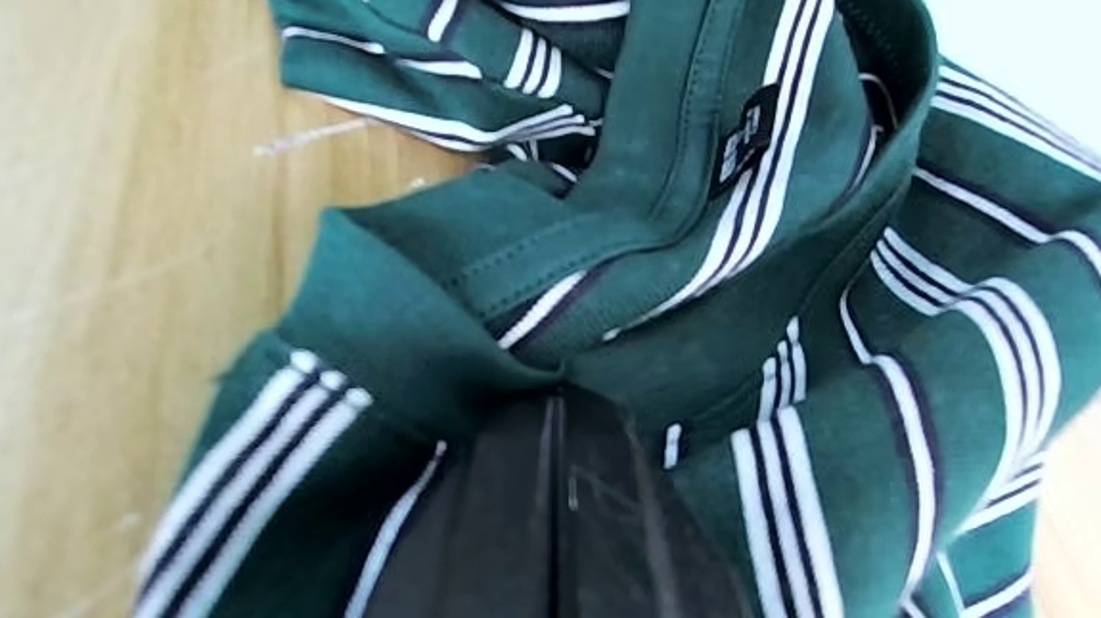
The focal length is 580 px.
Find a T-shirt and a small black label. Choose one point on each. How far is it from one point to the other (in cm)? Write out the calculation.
T-shirt: at (743, 217), depth ≈ 11.1 cm
Small black label: at (747, 140), depth ≈ 11.6 cm
Difference across the image ≈ 1.7 cm
Depth difference = 11.6 − 11.1 = 0.5 cm
Distance = √(difference across the image² + depth difference²) = √(1.7² + 0.5²) = 1.8 cm
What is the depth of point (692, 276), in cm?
10.7
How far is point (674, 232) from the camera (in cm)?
11.2
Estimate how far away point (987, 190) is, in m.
0.118
